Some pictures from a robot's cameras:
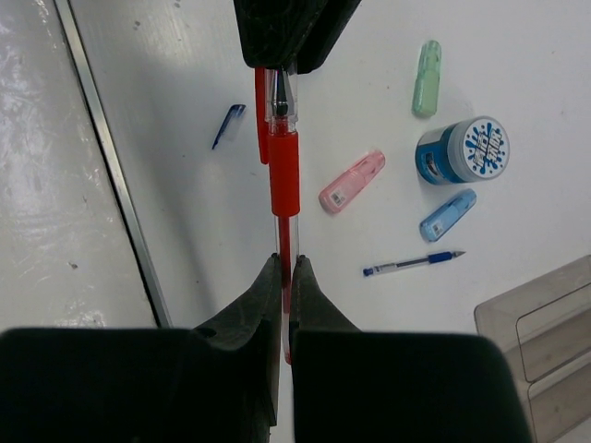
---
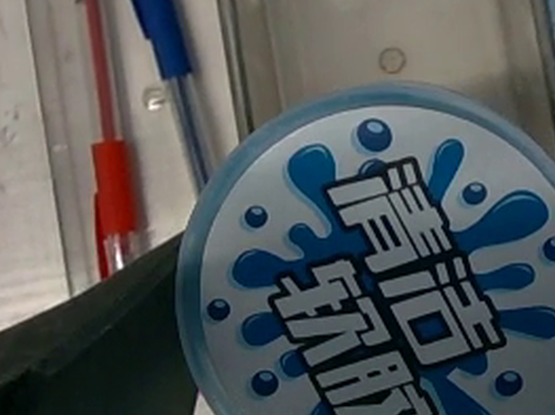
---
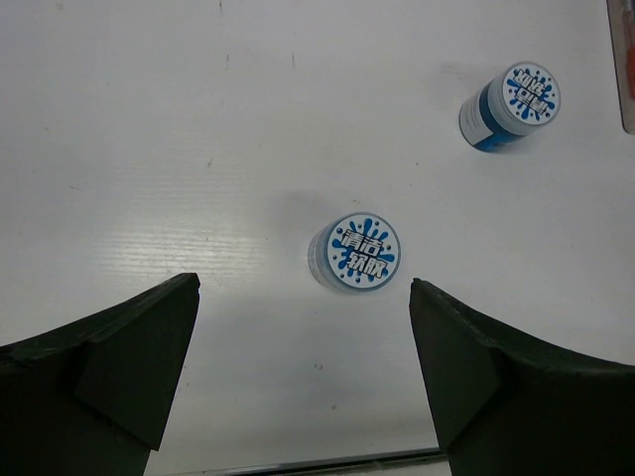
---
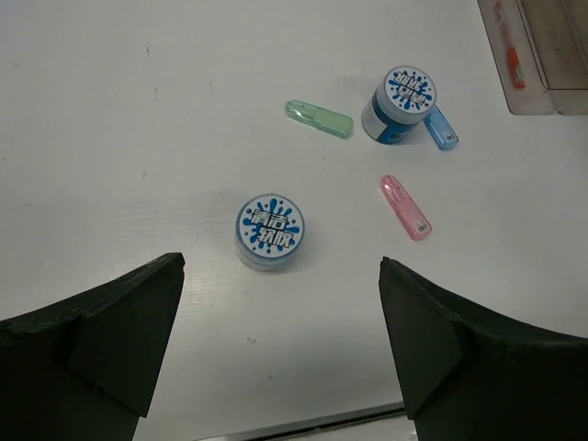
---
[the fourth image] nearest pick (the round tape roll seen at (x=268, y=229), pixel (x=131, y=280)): pixel (x=131, y=280)
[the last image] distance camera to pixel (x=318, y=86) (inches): 18.0
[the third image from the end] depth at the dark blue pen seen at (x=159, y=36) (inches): 10.7
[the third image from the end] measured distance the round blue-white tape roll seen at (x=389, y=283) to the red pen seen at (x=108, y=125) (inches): 6.9
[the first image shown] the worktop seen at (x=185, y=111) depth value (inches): 12.7
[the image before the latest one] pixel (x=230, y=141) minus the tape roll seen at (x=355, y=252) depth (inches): 2.4
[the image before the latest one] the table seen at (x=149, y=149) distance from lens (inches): 13.8
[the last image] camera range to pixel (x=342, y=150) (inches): 17.3
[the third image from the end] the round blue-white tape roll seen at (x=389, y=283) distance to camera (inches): 4.8
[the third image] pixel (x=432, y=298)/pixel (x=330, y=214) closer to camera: pixel (x=432, y=298)
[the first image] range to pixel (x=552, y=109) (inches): 19.0
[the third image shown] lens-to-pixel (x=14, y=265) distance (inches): 12.6
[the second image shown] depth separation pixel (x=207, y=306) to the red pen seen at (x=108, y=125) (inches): 6.0
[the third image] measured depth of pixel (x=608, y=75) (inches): 18.0
